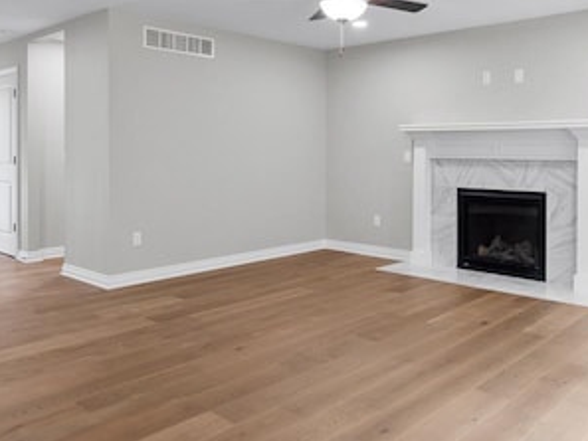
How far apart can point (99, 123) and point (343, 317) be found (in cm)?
281

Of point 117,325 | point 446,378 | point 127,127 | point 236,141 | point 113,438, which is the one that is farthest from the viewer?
point 236,141

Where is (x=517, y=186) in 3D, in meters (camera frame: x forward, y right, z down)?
(5.61, 2.17, -0.35)

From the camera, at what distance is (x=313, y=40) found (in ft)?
21.2

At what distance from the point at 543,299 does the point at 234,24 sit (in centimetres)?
382

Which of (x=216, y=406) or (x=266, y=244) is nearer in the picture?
(x=216, y=406)

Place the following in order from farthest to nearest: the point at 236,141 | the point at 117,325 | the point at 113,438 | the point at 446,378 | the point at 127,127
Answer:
the point at 236,141 → the point at 127,127 → the point at 117,325 → the point at 446,378 → the point at 113,438

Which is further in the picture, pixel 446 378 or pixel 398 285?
pixel 398 285

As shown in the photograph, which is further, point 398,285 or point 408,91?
point 408,91

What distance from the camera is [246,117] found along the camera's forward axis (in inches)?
249

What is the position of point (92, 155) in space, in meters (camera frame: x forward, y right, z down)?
(5.38, -1.88, -0.63)

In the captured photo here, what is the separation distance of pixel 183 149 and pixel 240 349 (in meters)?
2.68

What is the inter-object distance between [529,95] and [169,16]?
3.52m

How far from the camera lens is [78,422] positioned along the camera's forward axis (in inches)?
108

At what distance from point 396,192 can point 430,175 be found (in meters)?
0.56

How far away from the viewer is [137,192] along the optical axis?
17.7 feet

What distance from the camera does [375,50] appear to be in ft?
21.7

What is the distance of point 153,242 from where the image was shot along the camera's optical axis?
18.3ft

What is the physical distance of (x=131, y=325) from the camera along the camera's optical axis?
13.7 ft

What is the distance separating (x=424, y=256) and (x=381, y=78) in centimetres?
209

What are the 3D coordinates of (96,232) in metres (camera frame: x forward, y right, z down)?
(5.41, -1.82, 0.09)

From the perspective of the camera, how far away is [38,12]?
5.24 m

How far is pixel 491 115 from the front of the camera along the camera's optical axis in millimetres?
5699
